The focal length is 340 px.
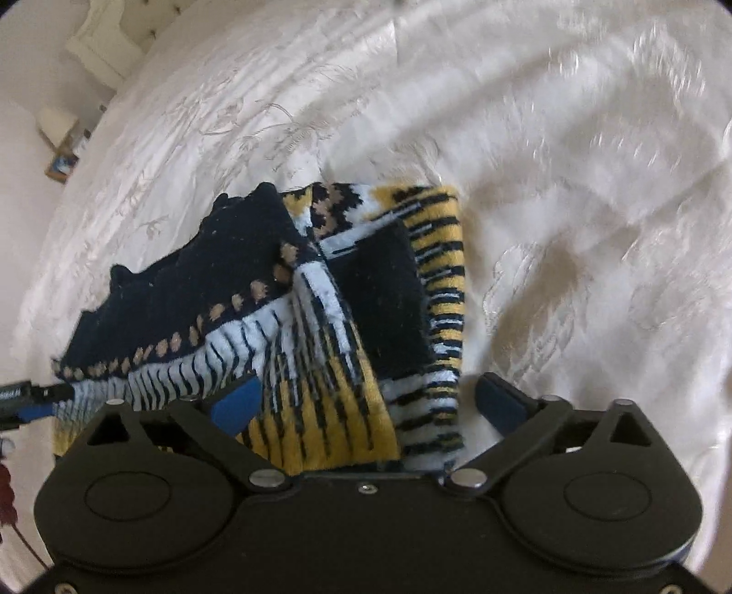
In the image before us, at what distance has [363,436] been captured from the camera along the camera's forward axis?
121mm

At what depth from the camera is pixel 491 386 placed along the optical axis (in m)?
0.11

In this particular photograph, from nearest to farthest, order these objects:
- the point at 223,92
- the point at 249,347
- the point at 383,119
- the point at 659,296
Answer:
the point at 659,296 < the point at 249,347 < the point at 383,119 < the point at 223,92

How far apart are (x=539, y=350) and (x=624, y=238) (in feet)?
0.21

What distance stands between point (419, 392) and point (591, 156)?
0.14 metres

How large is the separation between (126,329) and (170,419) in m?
0.21

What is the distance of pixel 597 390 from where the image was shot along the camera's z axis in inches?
4.17

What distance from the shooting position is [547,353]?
0.12 m

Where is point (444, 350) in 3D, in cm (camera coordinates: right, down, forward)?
(2.9, 1.9, 12.9)

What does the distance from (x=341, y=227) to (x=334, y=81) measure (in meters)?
0.17

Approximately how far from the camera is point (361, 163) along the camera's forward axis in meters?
0.19

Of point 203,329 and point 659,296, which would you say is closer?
point 659,296

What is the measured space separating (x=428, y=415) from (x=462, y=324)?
0.133 ft

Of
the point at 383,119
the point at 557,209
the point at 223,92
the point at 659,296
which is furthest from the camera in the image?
the point at 223,92

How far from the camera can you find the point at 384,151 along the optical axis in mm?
189

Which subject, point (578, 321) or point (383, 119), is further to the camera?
point (383, 119)

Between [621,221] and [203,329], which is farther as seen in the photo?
[203,329]

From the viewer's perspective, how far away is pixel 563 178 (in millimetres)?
135

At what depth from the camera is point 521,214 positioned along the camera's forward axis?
0.14 metres

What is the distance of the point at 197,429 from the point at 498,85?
0.750 ft

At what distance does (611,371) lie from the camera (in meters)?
0.10

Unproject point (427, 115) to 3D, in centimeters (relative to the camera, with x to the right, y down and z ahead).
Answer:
(3.6, -11.6, 18.6)

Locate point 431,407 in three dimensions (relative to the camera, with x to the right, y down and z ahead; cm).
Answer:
(2.2, 3.9, 11.9)
